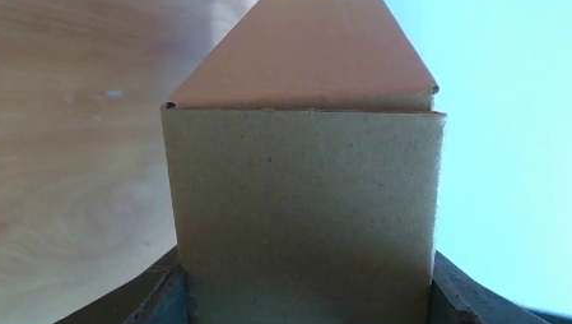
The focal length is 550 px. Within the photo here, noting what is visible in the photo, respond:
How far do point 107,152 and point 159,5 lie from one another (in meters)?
0.065

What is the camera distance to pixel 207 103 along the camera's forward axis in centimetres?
10.1

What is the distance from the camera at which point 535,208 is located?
0.772m

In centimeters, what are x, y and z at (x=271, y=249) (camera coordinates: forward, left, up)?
(10.8, 0.3, -1.7)

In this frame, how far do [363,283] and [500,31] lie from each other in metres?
0.741

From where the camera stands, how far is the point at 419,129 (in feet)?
0.319

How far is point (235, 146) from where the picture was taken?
0.101 meters

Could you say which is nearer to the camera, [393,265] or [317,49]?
[393,265]

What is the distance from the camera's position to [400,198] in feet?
0.335

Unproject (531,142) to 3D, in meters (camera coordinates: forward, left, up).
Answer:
(0.765, -0.349, 0.028)

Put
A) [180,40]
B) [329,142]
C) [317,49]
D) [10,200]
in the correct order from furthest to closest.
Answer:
1. [180,40]
2. [10,200]
3. [317,49]
4. [329,142]

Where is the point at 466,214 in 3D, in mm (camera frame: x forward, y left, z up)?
(798, -267, -78)

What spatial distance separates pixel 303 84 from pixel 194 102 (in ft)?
0.068

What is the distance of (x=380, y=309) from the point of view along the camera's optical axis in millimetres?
112

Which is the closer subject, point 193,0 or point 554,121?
point 193,0

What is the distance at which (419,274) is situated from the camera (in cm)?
10.8

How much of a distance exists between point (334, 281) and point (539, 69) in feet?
2.448

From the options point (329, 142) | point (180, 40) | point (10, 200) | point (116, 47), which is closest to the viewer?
point (329, 142)

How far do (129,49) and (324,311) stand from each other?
13.9 cm

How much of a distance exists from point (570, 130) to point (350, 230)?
754 millimetres

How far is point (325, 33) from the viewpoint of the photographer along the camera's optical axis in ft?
0.476

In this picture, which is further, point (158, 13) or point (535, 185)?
point (535, 185)

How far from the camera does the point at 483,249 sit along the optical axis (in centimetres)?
79.7
